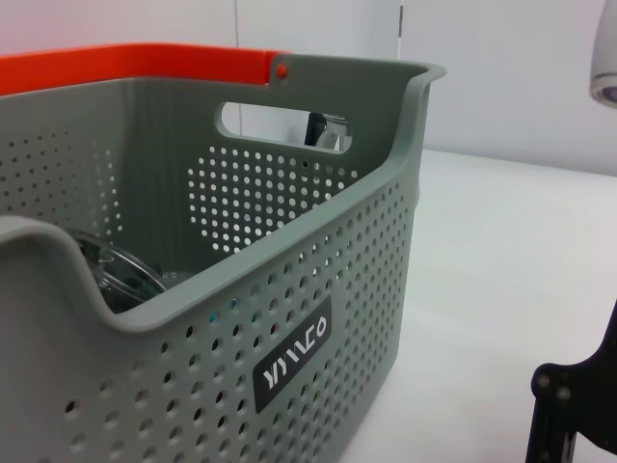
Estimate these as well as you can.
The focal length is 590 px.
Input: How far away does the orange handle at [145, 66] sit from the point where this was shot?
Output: 438 millimetres from the camera.
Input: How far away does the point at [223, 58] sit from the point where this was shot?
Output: 421 millimetres from the camera.
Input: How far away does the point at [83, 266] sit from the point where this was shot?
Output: 128 millimetres from the camera.
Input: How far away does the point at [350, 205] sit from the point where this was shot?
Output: 234 millimetres from the camera.
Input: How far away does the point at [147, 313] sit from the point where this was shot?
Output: 152 millimetres from the camera.
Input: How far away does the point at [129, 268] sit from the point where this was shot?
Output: 370 millimetres from the camera.
